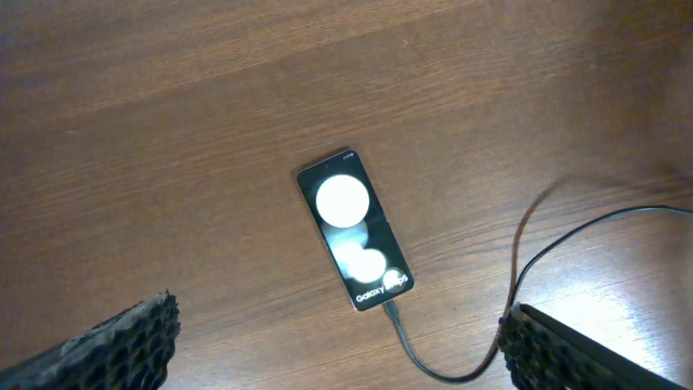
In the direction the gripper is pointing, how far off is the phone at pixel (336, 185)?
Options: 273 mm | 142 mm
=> 273 mm
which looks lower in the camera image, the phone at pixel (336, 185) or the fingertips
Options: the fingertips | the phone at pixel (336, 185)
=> the fingertips
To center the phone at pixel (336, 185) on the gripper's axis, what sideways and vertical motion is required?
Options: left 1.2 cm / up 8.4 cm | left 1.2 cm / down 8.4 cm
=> left 1.2 cm / down 8.4 cm
